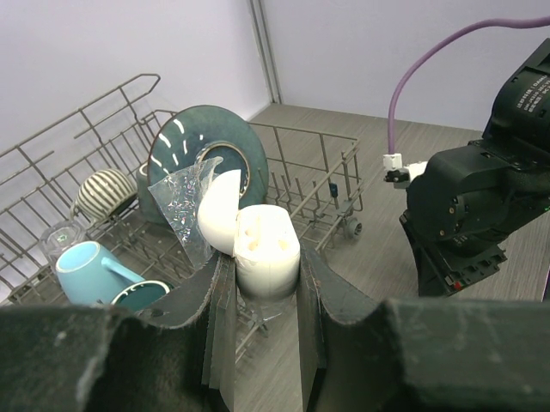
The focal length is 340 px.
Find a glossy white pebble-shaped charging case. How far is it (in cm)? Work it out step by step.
Location: (266, 251)
Opposite edges: (234, 253), (299, 253)
Span in the image = 299 - 234 = 65 px
Real span: about 2.3 cm
Depth = focal length * real span / span in the image = 340 * 2.3 / 65 = 12.0 cm
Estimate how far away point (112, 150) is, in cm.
68.1
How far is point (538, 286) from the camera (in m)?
0.416
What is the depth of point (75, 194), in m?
0.644
